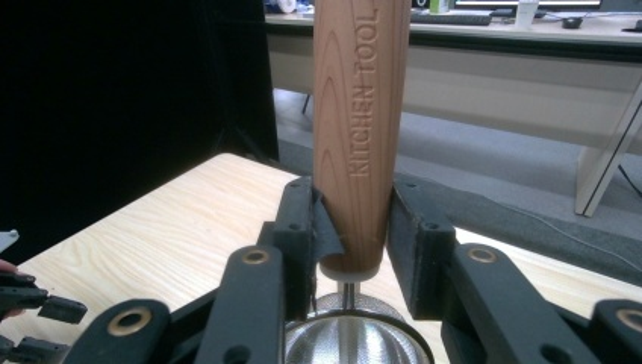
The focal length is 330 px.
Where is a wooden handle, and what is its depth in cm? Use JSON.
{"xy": [362, 26], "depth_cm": 7.8}
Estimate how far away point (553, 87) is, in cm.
132.9
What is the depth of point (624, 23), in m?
1.385
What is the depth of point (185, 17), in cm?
120.0
